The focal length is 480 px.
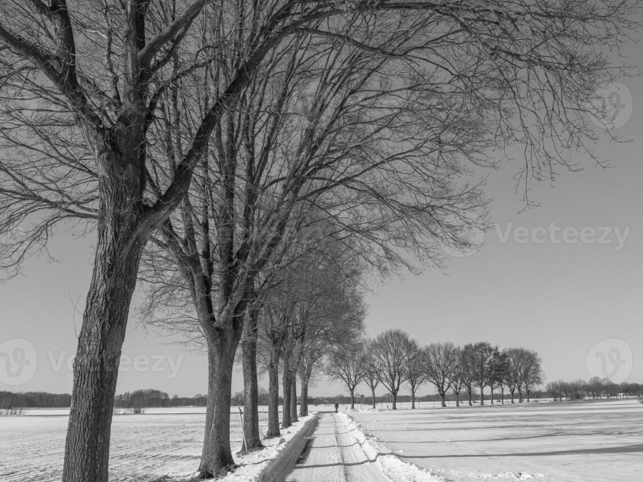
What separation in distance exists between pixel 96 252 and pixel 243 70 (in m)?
3.37

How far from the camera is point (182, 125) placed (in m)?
10.9

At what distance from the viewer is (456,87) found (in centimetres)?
742

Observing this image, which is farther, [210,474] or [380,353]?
[380,353]

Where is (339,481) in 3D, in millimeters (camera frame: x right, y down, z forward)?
(349, 4682, 9247)

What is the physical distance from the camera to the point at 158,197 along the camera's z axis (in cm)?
834

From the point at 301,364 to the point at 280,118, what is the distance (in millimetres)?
26767

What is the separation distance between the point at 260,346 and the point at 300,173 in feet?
50.9

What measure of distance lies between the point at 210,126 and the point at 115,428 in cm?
3692

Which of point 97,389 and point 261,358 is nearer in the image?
point 97,389

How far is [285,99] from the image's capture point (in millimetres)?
10478

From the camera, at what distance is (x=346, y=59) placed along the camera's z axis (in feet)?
31.3

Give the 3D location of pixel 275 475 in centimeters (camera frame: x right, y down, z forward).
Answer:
(-101, 509, 1030)

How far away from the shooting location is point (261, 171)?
12946 mm

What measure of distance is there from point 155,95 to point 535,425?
2313 centimetres

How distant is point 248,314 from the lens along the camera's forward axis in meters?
16.2

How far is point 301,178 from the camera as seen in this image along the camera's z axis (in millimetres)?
10375

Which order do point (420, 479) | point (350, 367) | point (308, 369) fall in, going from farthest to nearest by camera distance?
1. point (350, 367)
2. point (308, 369)
3. point (420, 479)

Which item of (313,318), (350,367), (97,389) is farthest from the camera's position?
(350,367)

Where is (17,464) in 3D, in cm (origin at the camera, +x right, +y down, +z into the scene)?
(-1013, 745, 1545)

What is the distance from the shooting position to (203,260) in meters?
12.0

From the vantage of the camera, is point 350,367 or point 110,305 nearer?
point 110,305

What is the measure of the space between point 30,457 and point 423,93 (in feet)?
63.0
